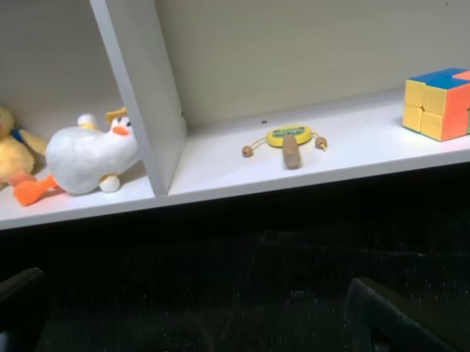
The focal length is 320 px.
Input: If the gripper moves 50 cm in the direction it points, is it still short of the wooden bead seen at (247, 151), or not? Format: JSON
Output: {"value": false}
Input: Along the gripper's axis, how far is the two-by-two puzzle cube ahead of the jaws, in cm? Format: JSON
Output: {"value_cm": 20.7}
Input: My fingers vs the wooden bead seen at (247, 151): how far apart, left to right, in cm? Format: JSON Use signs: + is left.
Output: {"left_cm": -4.6}
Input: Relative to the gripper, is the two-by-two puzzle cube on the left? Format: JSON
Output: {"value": false}
